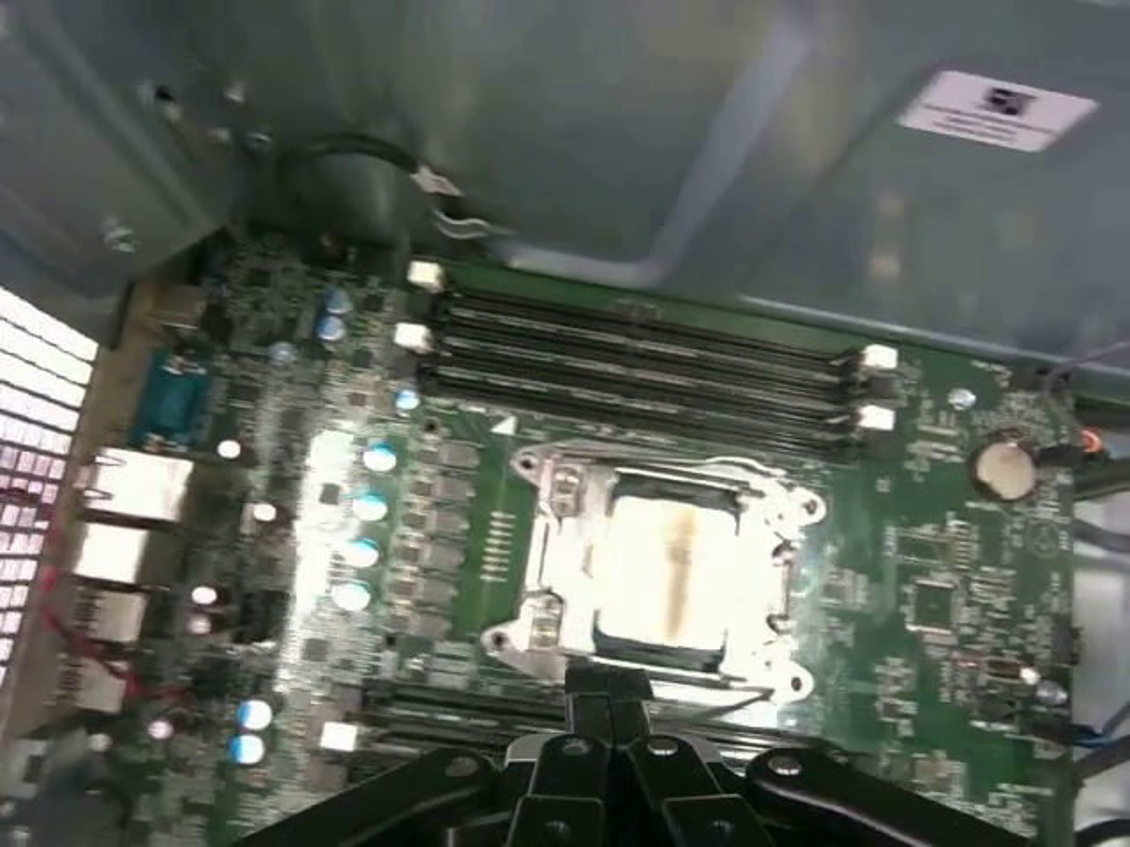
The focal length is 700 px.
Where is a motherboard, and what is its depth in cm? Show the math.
Location: (406, 484)
Edges: (81, 542), (1068, 527)
Size in the image = √((1068 - 81)² + (542 - 527)²) = 987 px
Real size ≈ 31.0 cm
Distance = focal length × real size / size in the image = 700 × 31.0 / 987 = 22.0 cm
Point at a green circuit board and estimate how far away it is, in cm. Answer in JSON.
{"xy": [931, 586], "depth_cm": 23.3}
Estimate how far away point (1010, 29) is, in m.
0.12
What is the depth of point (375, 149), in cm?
17.8
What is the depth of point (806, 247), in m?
0.20
